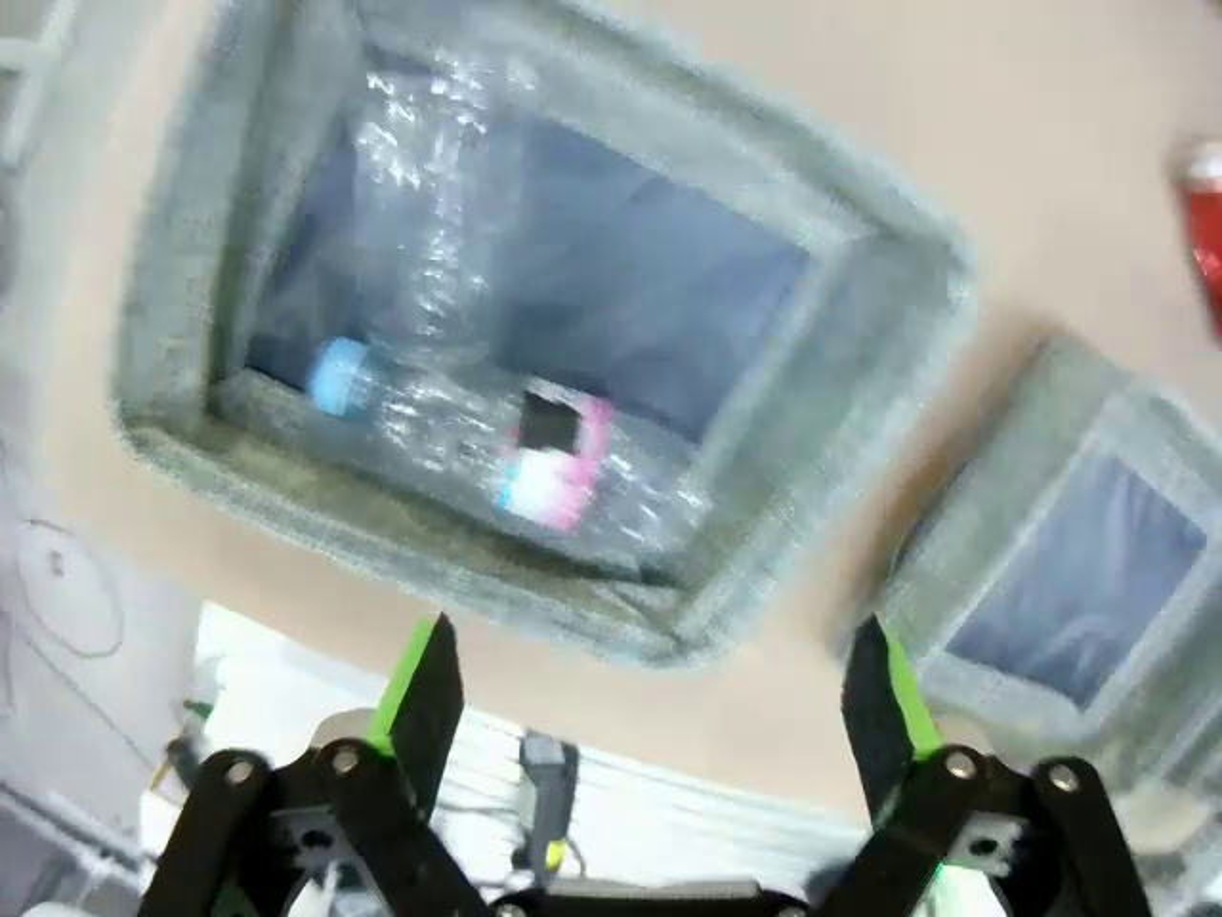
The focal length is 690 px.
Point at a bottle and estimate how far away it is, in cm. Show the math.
Location: (537, 449)
Edges: (309, 385), (701, 507)
Apparent span = √((701 − 309)² + (507 − 385)²) = 411 px
Real span ≈ 17.3 cm
Distance from the camera = focal length × real span / apparent span = 690 × 17.3 / 411 = 29.0 cm
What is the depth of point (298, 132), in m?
0.248
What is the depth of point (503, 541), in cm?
31.8
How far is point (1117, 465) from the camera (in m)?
0.334
